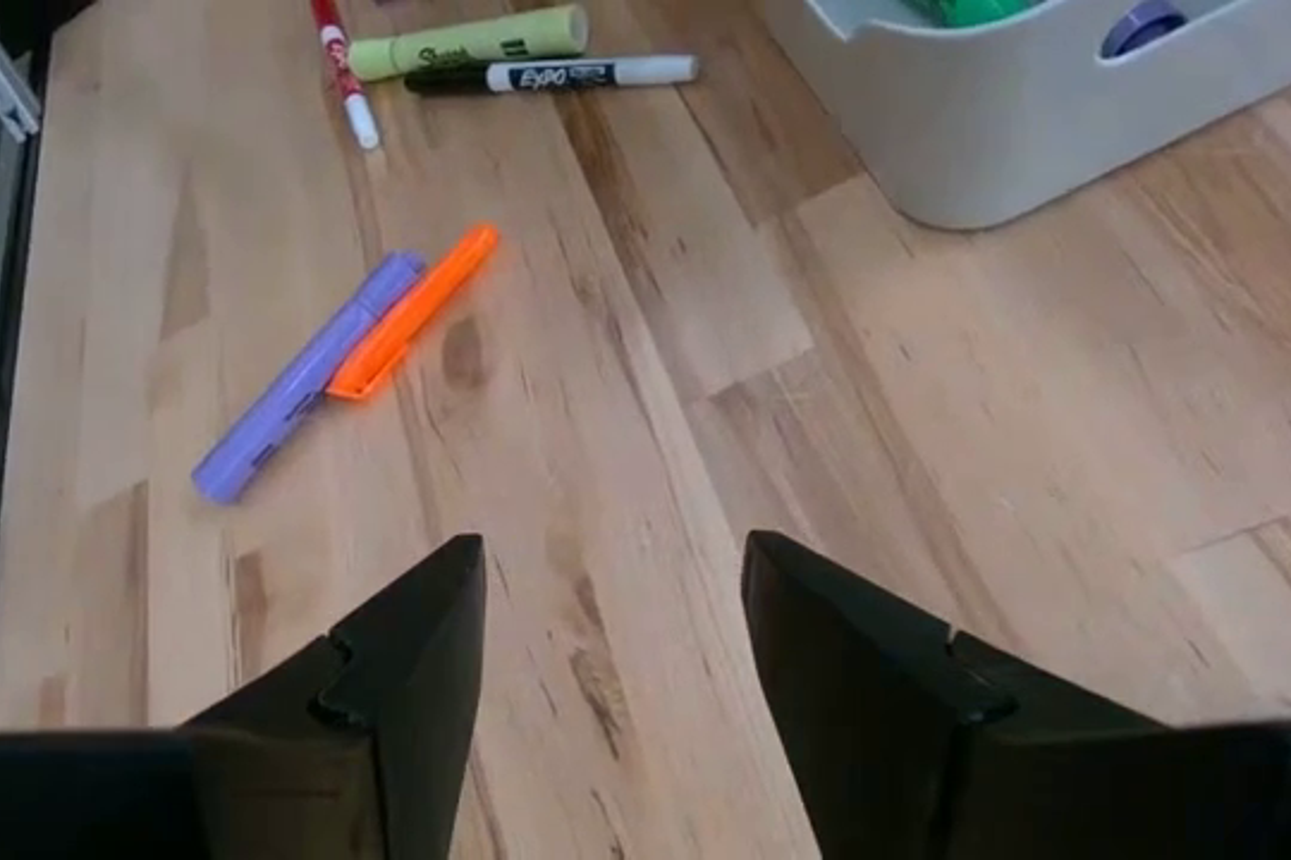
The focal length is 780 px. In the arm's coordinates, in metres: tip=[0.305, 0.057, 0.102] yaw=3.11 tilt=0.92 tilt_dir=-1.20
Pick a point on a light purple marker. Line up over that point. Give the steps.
Light purple marker: pixel (302, 381)
Spot straight below the gripper: (792, 677)
Error right in the picture: about -0.161 m
Error up in the picture: about 0.115 m
Picture right, in the arm's axes = (cos(yaw), sin(yaw)) = (cos(3.11), sin(3.11)) = (-1.000, 0.032)
Picture up, in the arm's axes = (-sin(yaw), cos(yaw)) = (-0.032, -1.000)
Move = error right * picture right + error up * picture up = -0.161 * (-1.000, 0.032) + 0.115 * (-0.032, -1.000) = (0.157, -0.120) m
New position = tip + move = (0.305, 0.057) + (0.157, -0.120) = (0.462, -0.063) m
Distance to move = sqrt(0.157^2 + (-0.120)^2) = 0.198 m
Lined up already (within 0.02 m)? 0.198 >= 0.02, so no
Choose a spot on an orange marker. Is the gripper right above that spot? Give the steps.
Orange marker: pixel (410, 311)
Spot straight below the gripper: (792, 677)
Error right in the picture: about -0.118 m
Error up in the picture: about 0.138 m
Picture right, in the arm's axes = (cos(yaw), sin(yaw)) = (cos(3.11), sin(3.11)) = (-1.000, 0.032)
Picture up, in the arm's axes = (-sin(yaw), cos(yaw)) = (-0.032, -1.000)
Move = error right * picture right + error up * picture up = -0.118 * (-1.000, 0.032) + 0.138 * (-0.032, -1.000) = (0.114, -0.142) m
New position = tip + move = (0.305, 0.057) + (0.114, -0.142) = (0.419, -0.085) m
Distance to move = sqrt(0.114^2 + (-0.142)^2) = 0.182 m
Lined up (within 0.02 m)? 0.182 >= 0.02, so no
